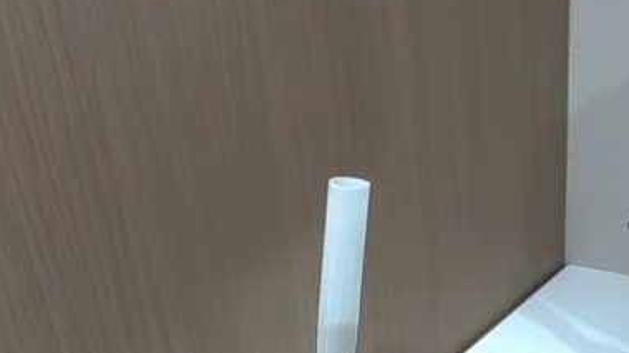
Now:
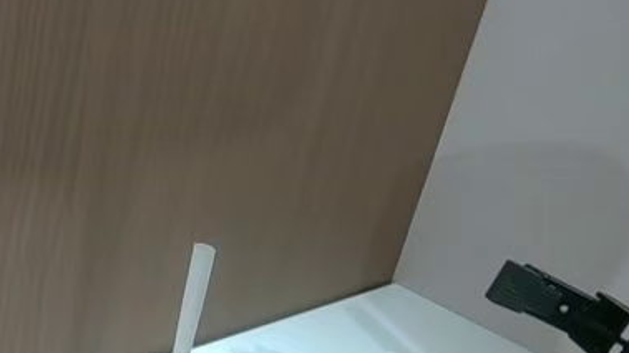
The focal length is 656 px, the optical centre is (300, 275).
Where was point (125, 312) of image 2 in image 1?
out of view
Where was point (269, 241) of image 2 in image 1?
[407, 291]
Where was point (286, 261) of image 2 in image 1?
[433, 301]
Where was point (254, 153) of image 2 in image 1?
hidden
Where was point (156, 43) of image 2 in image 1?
[201, 163]
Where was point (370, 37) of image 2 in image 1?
[445, 28]
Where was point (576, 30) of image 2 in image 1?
out of view
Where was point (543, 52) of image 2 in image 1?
out of view
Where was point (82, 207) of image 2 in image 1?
out of view
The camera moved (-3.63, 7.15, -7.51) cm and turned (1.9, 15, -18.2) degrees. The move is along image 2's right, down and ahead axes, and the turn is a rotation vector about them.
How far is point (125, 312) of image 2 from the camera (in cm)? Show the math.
Match in image 1: out of view, so can't triangulate
Depth by eye: about 52.5 cm
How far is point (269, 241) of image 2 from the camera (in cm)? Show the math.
Match in image 1: (407, 291)
Lens distortion: small
Without the rotation = (407, 291) rotated by (-1.9, -15, 18.2) degrees = (223, 318)
Parallax in y = 318 - 241 = 77 px
Pixels from centre = 318 - 275 = 43 px
Depth = (focal length * move down - pixels from centre * move ahead) / parallax = (656 * 7.15 - 43 * (-7.51)) / 77 = (4690.4 - (-322.93)) / 77 = 5013.33 / 77 = 65.1 cm
